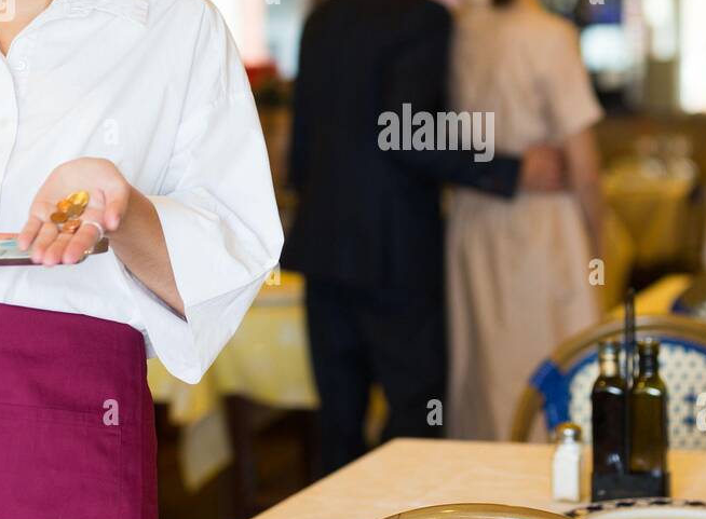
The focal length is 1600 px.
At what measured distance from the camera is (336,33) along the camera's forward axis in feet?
13.6

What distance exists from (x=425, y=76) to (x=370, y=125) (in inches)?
7.6

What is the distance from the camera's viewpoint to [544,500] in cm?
221

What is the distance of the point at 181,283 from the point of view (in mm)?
1599

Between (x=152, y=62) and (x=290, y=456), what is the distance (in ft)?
14.5

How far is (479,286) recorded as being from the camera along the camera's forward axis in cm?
442

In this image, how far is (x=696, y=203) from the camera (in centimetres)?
948

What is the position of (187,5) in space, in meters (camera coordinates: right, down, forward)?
(-0.18, -0.27, 1.71)

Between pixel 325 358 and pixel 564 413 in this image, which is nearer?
pixel 564 413

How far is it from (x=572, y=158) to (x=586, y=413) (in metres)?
1.62

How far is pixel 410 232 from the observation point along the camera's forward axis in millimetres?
4128

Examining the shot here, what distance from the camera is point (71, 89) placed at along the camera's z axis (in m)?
1.67

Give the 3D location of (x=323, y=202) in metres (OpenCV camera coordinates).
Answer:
(-0.08, -0.15, 4.17)

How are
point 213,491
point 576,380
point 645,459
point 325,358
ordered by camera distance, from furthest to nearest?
point 213,491
point 325,358
point 576,380
point 645,459

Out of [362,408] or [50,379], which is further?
[362,408]

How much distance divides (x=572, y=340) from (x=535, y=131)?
1572 millimetres

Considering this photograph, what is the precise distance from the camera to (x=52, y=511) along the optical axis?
158 cm

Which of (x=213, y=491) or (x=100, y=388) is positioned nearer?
(x=100, y=388)

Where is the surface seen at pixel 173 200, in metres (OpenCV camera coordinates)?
(-0.18, -0.06, 1.62)

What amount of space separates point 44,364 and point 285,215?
3771mm

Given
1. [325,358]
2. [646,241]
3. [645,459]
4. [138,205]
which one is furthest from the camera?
[646,241]

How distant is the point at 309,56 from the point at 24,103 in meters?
2.57

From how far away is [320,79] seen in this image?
4.20 m
